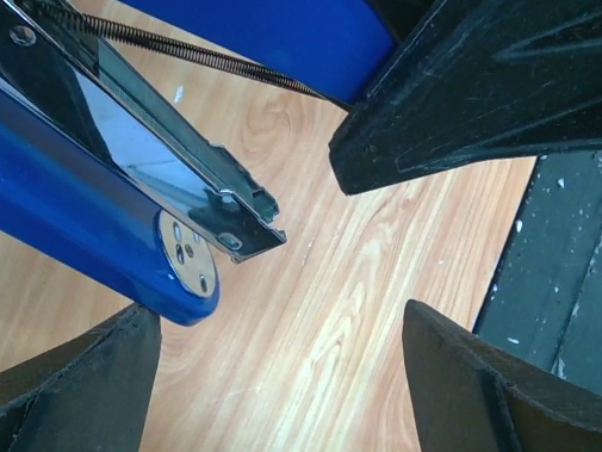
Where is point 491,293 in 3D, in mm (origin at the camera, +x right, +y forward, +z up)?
(116, 317, -42)

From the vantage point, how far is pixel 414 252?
298mm

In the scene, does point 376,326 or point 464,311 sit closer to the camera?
point 376,326

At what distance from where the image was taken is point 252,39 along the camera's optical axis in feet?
0.272

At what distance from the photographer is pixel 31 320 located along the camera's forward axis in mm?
225

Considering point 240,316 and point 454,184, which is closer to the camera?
point 240,316

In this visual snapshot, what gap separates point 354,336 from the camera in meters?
0.283

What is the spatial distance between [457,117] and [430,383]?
0.063 m

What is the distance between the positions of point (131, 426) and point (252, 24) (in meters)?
0.093

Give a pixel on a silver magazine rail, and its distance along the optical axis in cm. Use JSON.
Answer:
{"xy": [175, 168], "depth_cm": 9.7}

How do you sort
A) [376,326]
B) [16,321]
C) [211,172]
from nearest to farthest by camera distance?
[211,172], [16,321], [376,326]

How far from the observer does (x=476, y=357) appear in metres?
0.100

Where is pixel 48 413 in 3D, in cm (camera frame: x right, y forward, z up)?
(-3.9, 7.6, -2.9)

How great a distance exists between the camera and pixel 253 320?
0.262m

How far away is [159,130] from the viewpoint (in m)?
0.092

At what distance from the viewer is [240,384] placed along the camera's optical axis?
10.20 inches

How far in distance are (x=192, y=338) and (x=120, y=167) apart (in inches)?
6.72

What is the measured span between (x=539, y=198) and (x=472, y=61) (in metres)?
0.278
